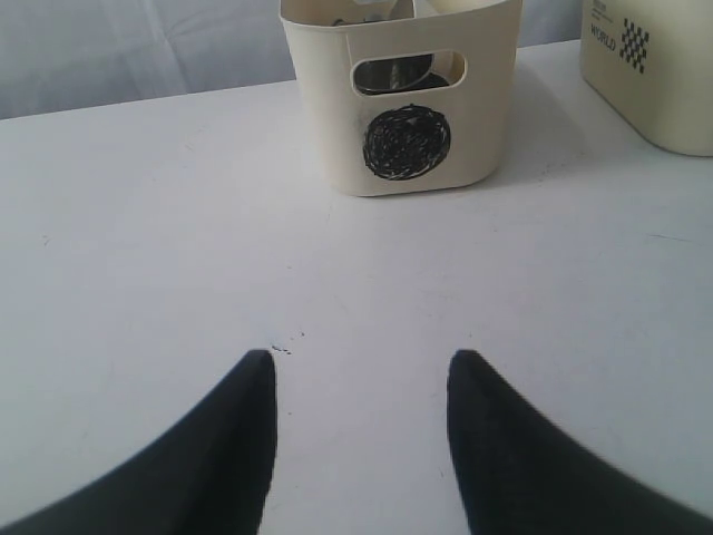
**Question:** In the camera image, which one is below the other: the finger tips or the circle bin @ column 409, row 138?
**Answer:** the finger tips

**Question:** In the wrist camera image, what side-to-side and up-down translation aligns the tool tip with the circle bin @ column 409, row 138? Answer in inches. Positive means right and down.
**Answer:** (1.5, -0.1)

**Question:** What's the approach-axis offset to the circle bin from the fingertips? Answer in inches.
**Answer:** 12.1

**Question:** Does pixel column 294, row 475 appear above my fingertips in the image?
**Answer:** no

